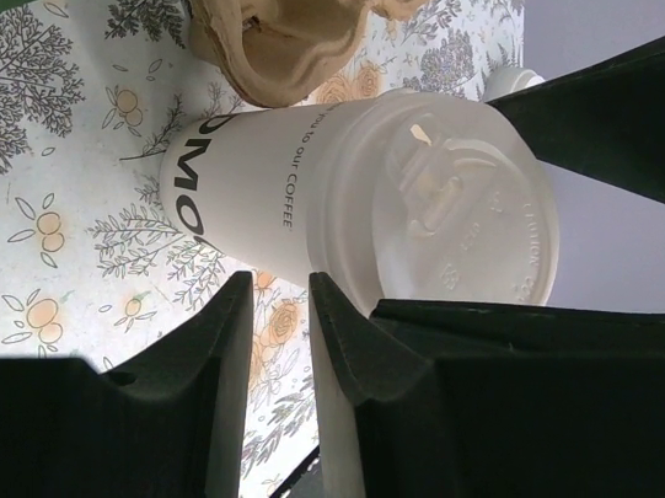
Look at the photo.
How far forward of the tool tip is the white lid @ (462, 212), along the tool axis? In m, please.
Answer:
0.020
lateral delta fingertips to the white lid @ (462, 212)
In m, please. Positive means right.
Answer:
+0.054
